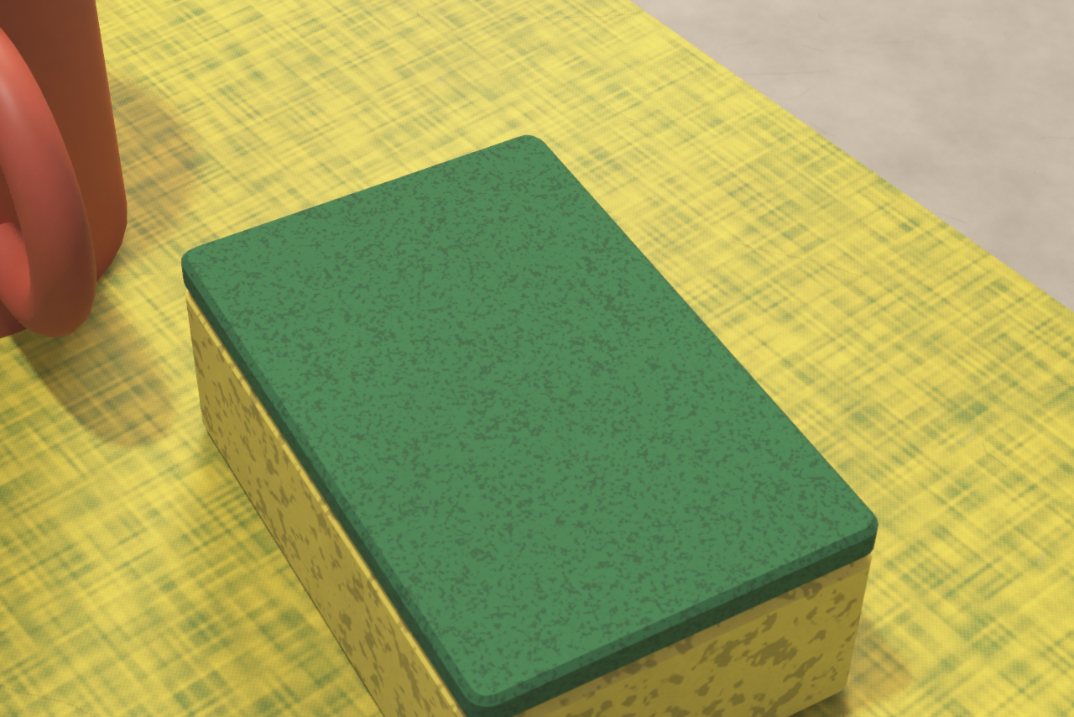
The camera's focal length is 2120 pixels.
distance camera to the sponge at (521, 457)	11.7 inches
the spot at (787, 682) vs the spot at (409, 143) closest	the spot at (787, 682)
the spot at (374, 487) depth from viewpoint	11.6 inches
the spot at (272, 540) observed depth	13.2 inches
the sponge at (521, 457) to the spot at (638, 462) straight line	0.7 inches
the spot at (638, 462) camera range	11.7 inches
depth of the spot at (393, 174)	15.8 inches
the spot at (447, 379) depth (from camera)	12.2 inches
